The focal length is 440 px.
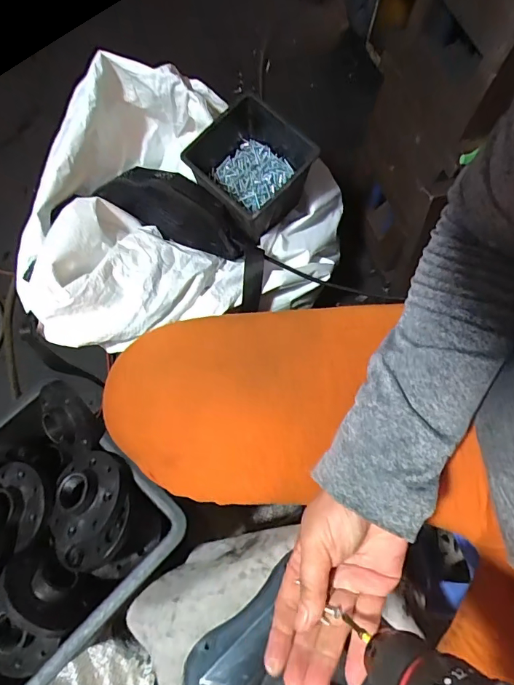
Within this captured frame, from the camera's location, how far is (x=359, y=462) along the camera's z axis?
30.8 centimetres

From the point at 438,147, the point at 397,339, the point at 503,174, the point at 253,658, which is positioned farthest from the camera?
the point at 438,147

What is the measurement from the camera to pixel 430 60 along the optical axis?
0.608m

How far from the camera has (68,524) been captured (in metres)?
0.469

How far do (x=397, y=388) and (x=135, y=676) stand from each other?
582mm

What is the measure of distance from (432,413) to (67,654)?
1.355 feet

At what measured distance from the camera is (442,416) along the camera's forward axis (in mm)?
312

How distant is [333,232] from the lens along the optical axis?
0.680 m

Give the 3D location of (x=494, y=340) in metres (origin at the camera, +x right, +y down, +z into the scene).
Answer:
(0.169, -0.001, 0.316)

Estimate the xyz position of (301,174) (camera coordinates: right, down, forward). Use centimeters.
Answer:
(5.5, -20.8, 54.9)

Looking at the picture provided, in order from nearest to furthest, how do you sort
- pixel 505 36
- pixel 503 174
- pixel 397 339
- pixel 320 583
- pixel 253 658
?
pixel 503 174 → pixel 320 583 → pixel 397 339 → pixel 253 658 → pixel 505 36

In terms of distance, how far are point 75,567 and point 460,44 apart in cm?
78.5

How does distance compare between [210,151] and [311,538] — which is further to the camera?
[210,151]

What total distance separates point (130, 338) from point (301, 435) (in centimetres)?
27.0

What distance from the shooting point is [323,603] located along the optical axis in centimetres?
30.4

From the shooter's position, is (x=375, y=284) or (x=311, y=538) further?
(x=375, y=284)

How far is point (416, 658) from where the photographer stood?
22.2 cm

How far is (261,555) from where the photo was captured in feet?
1.481

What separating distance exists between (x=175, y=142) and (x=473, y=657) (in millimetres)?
725

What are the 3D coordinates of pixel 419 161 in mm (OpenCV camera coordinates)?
(236, -262, 642)

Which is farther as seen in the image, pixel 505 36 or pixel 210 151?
pixel 210 151

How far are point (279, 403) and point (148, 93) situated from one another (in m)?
0.473

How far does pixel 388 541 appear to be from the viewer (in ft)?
1.004
